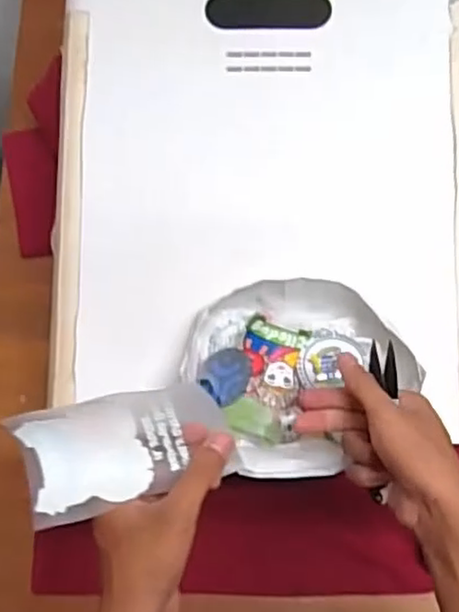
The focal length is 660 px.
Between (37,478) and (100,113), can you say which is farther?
(100,113)

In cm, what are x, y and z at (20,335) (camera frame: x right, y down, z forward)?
(-24.4, 3.5, 77.7)

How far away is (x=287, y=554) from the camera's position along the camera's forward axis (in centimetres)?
71.4

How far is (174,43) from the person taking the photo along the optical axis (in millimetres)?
667

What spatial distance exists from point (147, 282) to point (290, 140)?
0.641ft

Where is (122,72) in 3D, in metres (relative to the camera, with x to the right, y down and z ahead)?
(-0.104, -0.225, 0.660)

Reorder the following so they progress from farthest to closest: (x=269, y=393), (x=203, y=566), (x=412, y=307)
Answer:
(x=203, y=566) > (x=412, y=307) > (x=269, y=393)

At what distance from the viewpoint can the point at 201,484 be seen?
0.416m

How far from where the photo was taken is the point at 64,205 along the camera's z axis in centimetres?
63.8

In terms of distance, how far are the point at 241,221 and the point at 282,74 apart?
150mm

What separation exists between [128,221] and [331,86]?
236 mm

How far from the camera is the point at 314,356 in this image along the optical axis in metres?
0.560

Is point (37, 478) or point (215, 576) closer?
point (37, 478)

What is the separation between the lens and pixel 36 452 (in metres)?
0.430

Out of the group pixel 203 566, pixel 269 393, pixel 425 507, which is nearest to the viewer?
pixel 425 507

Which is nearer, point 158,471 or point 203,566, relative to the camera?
point 158,471

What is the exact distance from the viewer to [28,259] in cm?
80.3

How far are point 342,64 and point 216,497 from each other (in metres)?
0.468

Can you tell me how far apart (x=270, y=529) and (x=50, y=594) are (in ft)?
0.817

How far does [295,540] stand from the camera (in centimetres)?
71.6

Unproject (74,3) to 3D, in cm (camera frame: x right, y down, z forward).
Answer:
(-15.6, -30.5, 69.5)

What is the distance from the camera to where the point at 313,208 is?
64.2cm

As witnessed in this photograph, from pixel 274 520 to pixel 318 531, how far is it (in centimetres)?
5.1
